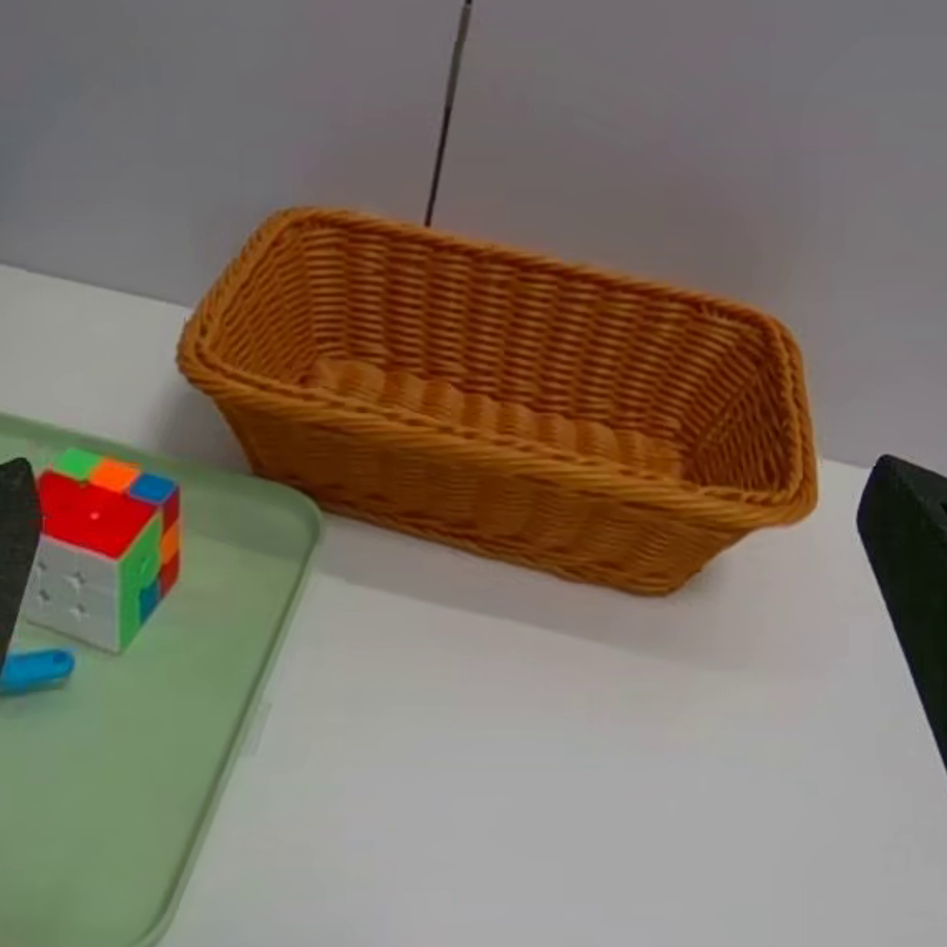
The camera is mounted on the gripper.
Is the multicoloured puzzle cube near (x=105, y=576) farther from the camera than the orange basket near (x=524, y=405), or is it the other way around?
The orange basket.
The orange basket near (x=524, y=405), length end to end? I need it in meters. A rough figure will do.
Roughly 0.29 m at its longest.
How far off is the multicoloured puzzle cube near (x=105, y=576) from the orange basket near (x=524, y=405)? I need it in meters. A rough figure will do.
Roughly 0.29 m.
